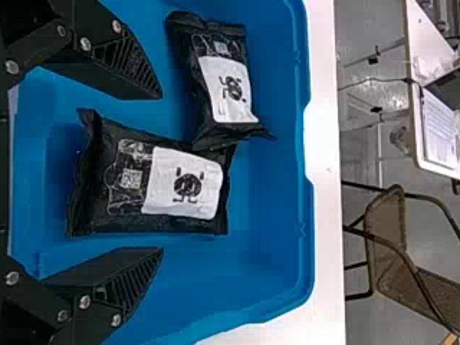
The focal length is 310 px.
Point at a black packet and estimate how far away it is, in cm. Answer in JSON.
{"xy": [153, 189], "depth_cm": 24.2}
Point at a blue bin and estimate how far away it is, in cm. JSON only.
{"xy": [235, 278], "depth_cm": 31.8}
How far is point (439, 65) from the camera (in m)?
1.218
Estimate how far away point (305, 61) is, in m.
0.331
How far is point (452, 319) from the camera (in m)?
1.244
